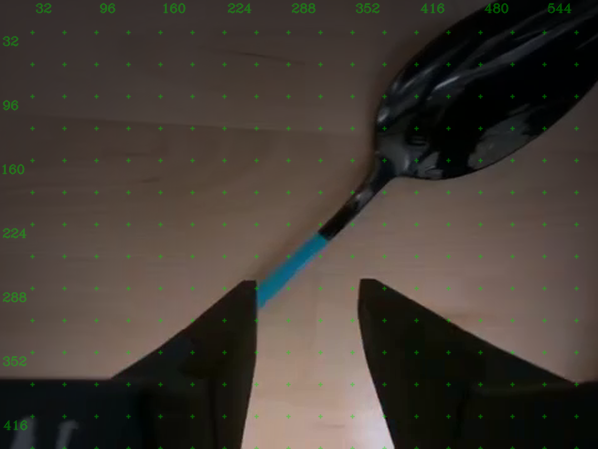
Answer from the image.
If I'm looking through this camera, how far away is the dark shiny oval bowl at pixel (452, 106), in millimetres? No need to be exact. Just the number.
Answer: 110
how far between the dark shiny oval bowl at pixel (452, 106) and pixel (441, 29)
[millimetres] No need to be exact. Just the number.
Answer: 30
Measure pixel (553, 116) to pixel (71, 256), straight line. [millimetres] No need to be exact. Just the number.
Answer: 154
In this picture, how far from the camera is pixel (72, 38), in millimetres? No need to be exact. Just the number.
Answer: 113
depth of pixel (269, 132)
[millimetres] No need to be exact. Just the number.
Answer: 128
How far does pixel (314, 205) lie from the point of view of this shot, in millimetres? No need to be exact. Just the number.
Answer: 137
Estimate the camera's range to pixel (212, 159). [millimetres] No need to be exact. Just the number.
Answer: 128
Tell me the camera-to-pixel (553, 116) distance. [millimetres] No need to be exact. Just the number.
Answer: 113
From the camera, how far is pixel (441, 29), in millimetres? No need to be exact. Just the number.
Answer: 123
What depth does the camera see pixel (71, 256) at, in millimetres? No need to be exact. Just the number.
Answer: 134
